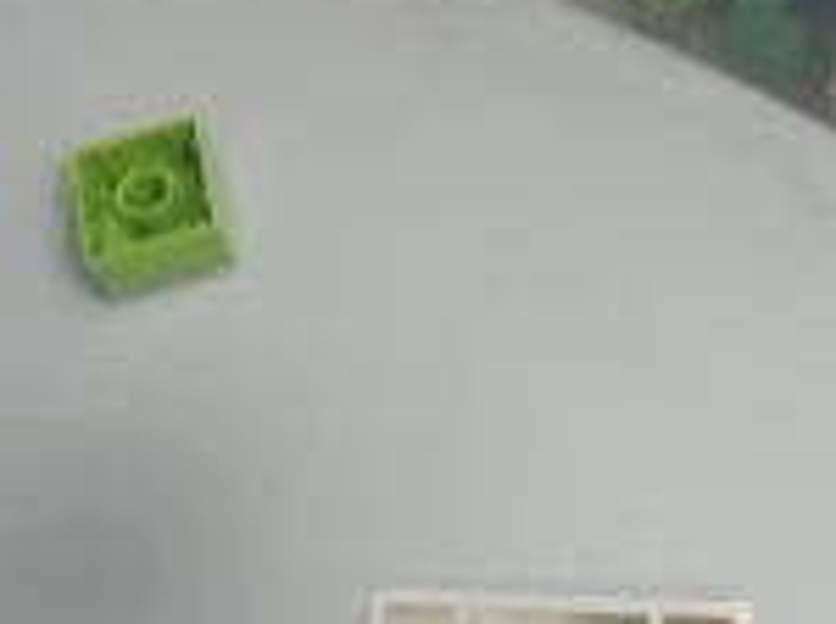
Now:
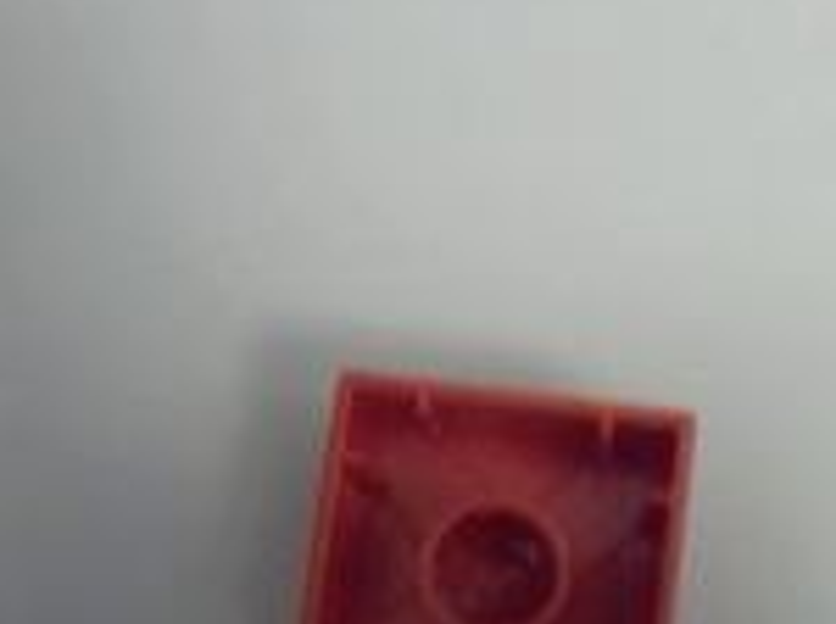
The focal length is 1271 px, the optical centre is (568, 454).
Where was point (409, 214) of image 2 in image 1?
[257, 612]
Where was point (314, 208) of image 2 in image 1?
[208, 617]
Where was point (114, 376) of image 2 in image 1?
out of view
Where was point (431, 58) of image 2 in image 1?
[253, 523]
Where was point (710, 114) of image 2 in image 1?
[403, 527]
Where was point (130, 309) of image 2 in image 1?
out of view
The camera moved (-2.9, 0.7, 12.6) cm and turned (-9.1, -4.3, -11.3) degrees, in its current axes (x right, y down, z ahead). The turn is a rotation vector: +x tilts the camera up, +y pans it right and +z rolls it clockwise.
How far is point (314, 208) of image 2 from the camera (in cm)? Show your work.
Same point in image 1: (208, 617)
Lens distortion: too large to triangulate
Depth ≈ 13.7 cm
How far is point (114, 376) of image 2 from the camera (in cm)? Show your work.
Same point in image 1: out of view, so can't triangulate
Depth ≈ 13.4 cm
